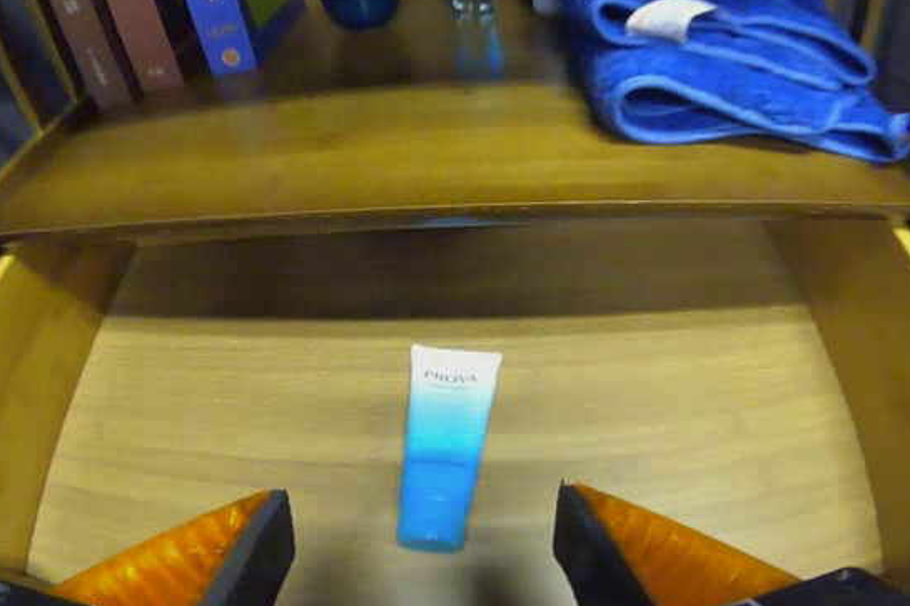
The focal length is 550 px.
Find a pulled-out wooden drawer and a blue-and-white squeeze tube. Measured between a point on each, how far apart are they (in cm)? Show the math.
Pulled-out wooden drawer: at (10, 411), depth ≈ 24.1 cm
Blue-and-white squeeze tube: at (446, 448), depth ≈ 25.3 cm
Offset across the image ≈ 24.9 cm
Depth offset = 25.3 − 24.1 = 1.2 cm
Total distance = √(offset across the image² + depth offset²) = √(24.9² + 1.2²) = 24.9 cm
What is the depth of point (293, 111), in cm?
28.9
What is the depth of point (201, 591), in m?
0.086
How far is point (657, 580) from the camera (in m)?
0.087
